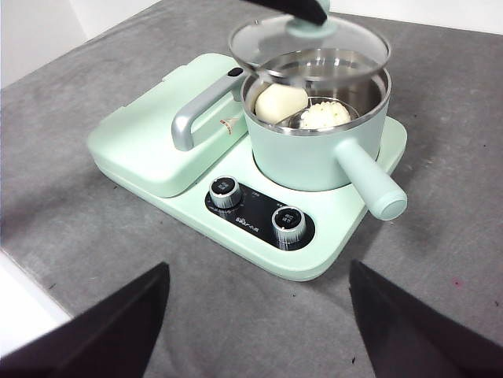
- Suppose a pointer is wrongly resting on the small steamer at (314, 157) instead of the appliance at (189, 213). To fix it, should it slide left or right in the picture?
- left
- To keep a tool well away from the appliance at (189, 213), on which side of the small steamer at (314, 157) should it wait, left or right in the image?
- right
